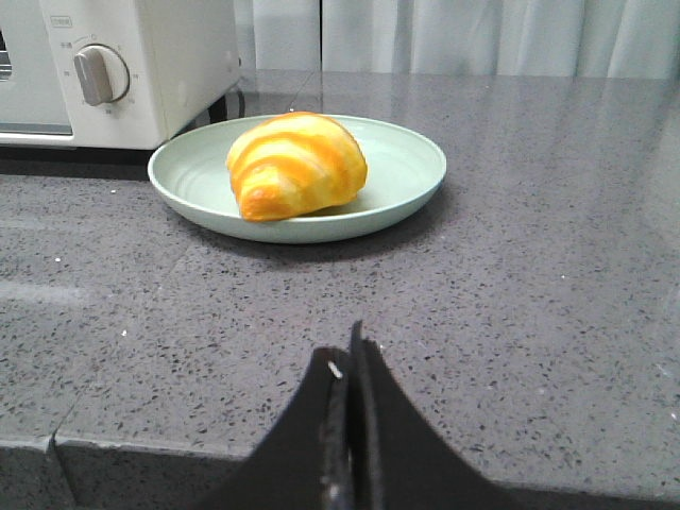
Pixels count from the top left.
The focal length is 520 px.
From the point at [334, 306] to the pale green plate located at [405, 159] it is 17.3 cm.
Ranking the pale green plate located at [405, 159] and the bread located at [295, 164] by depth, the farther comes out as the pale green plate.
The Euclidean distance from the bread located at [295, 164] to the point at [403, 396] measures 19.7 cm.
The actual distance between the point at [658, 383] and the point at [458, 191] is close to 19.1 cm.
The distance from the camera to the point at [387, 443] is 7.6 cm.
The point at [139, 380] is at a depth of 21.0 cm.
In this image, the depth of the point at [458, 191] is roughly 37.2 cm.
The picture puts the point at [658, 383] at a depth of 21.0 cm.
